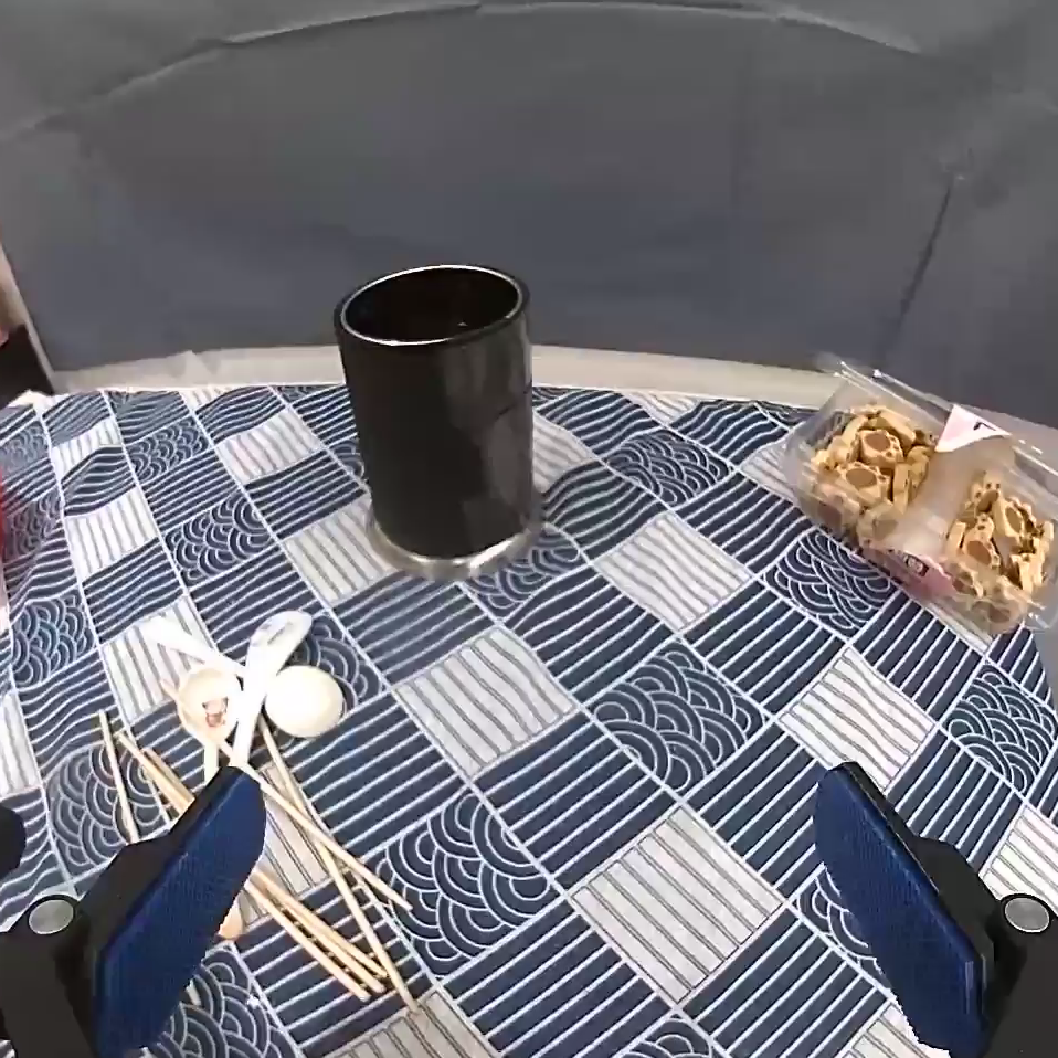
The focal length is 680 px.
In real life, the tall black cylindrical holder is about nineteen centimetres long.
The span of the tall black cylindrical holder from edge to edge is ten centimetres.
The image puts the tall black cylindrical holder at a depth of thirty-two centimetres.
